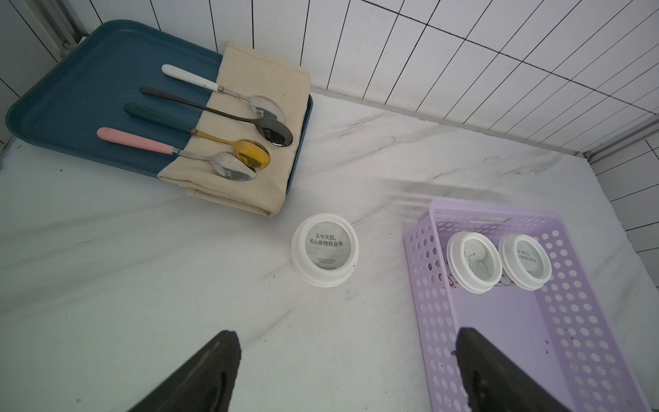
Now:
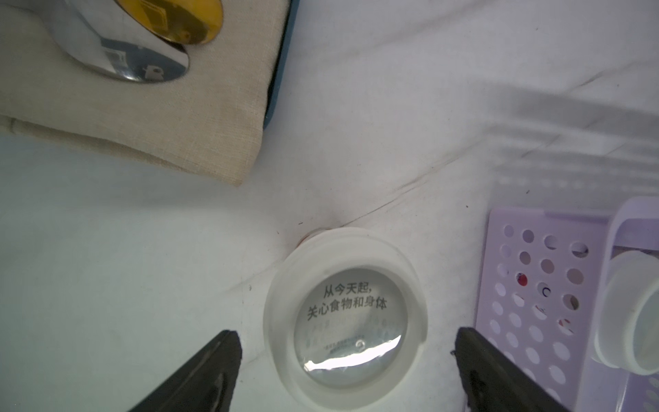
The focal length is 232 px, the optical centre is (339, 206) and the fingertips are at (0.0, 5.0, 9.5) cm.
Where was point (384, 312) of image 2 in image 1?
[342, 246]
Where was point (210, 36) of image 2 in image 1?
[264, 166]
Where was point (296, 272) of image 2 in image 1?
[303, 225]
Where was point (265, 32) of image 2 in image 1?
[286, 163]
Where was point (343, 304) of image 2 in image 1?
[324, 243]
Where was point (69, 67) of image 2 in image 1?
[215, 176]
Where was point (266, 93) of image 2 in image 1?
[286, 182]
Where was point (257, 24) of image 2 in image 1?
[282, 161]
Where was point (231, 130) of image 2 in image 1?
[273, 193]
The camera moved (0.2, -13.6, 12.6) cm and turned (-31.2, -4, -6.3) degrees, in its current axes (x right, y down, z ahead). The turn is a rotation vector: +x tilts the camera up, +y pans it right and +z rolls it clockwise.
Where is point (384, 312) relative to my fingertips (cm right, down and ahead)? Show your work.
Same point in image 1: (342, 246)
Lens distortion: small
Without the rotation = (342, 246) rotated by (31.2, 4, 6.3) degrees = (362, 116)
Shift in y = 116 − 312 = -196 px
Pixels from centre = 116 − 206 = -90 px
Depth = (focal length × move down − pixels from centre × move ahead) / shift = (232 × (-13.6) − (-90) × 12.6) / (-196) = (-3155.2 − (-1134)) / (-196) = -2021.2 / (-196) = 10.3 cm
Right of the camera ≈ 2.0 cm
Down from the camera ≈ 4.5 cm
From the fingertips = (right, down, depth) − fingertips = (2.0, 4.5, 10.3) − (0.0, 5.0, 9.5) = (2.0, -0.5, 0.8) cm
Would the fingertips close on that exact spot? maybe
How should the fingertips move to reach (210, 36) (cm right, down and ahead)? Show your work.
Same point in image 1: (264, 166)
Lens distortion: small
Without the rotation = (264, 166) rotated by (31.2, 4, 6.3) degrees = (276, -3)
Shift in x = 276 − 210 = 66 px
Pixels from centre = 276 − 339 = -63 px
Depth = (focal length × move right − pixels from centre × move ahead) / shift = (232 × 0.2 − (-63) × 12.6) / 66 = (46.4 − (-793.8)) / 66 = 840.2 / 66 = 12.7 cm
Right of the camera ≈ -7.1 cm
Down from the camera ≈ -8.8 cm
From the fingertips = (right, down, depth) − fingertips = (-7.1, -8.8, 12.7) − (0.0, 5.0, 9.5) = (-7.1, -13.8, 3.2) cm
Would the fingertips close on that exact spot? no
